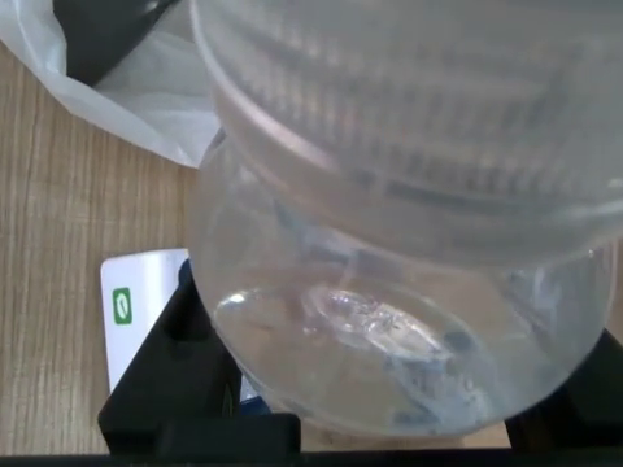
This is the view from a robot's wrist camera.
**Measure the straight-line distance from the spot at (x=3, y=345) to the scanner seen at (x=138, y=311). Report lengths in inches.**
2.4 in

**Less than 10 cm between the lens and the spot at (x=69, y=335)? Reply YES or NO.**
NO

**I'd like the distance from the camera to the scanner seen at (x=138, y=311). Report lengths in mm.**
202 mm

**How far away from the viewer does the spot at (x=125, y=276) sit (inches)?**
8.2 in

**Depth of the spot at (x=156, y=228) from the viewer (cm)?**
25.4 cm

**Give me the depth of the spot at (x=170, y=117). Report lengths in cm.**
21.7 cm

